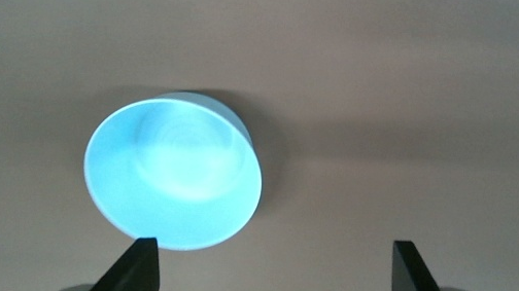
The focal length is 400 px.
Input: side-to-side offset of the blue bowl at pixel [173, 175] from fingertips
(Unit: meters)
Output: left by 0.093 meters
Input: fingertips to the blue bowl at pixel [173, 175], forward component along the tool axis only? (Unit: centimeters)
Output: 15.5 centimeters
